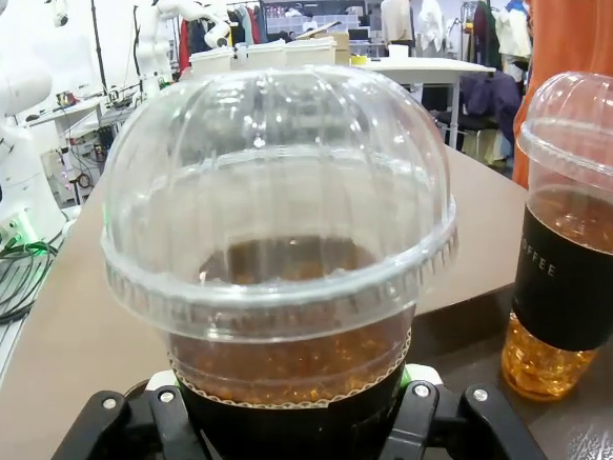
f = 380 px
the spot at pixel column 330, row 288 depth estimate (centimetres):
7
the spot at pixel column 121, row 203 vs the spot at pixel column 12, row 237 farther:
spot at pixel column 12, row 237
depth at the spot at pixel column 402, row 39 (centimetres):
472
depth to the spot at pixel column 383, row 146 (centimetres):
8
